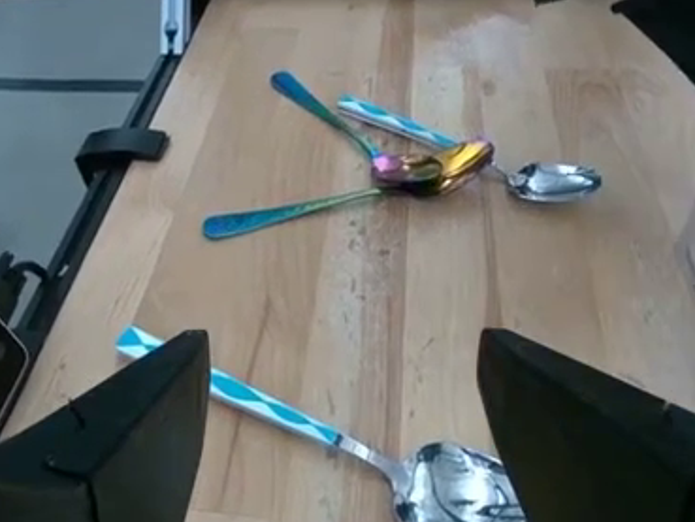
The estimated depth of the spot at pixel (48, 146) from the camera is 167 centimetres.
The z-distance from the camera to the spot at pixel (643, 230) is 35 centimetres.
Going straight from the spot at pixel (643, 230) to the spot at pixel (232, 438) covers 24 centimetres.
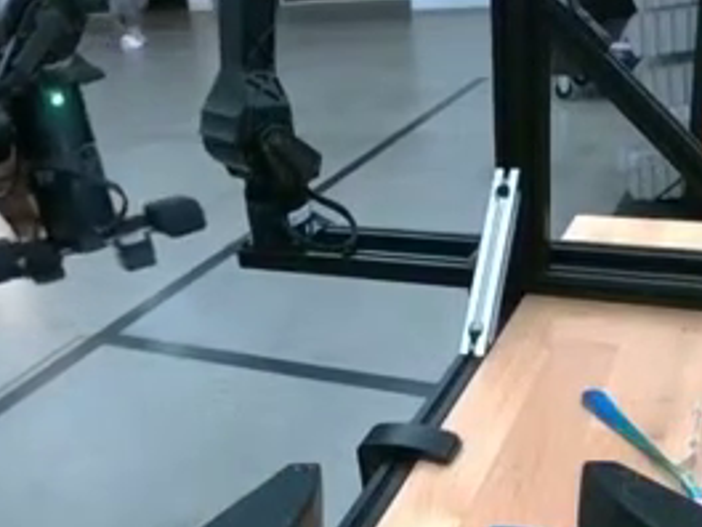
The estimated depth of the spot at pixel (432, 94) from the camera is 447 centimetres.
The z-distance from the camera to the spot at pixel (565, 280) is 70 centimetres.
Going straight from the spot at pixel (565, 280) to the spot at pixel (211, 475) covers 136 centimetres.
